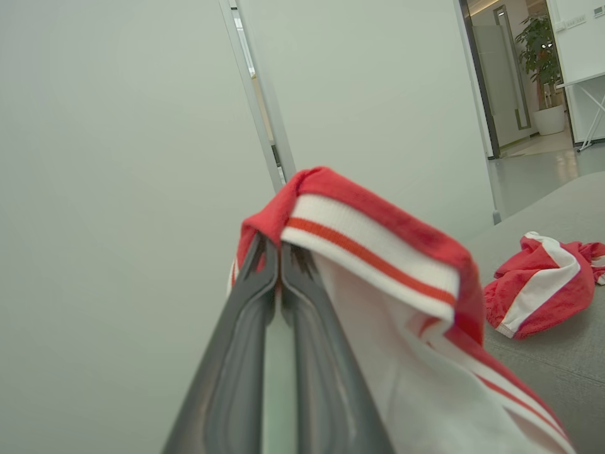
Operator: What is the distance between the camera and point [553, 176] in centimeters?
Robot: 273.5 cm
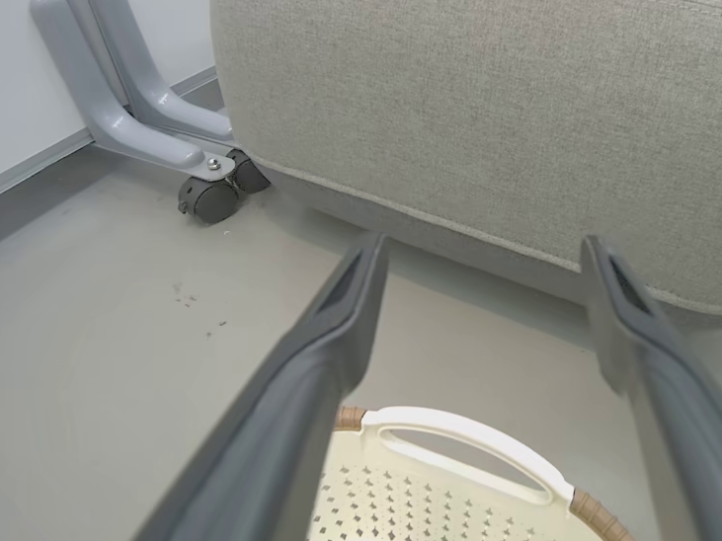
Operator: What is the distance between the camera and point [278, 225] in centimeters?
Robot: 61.3 cm
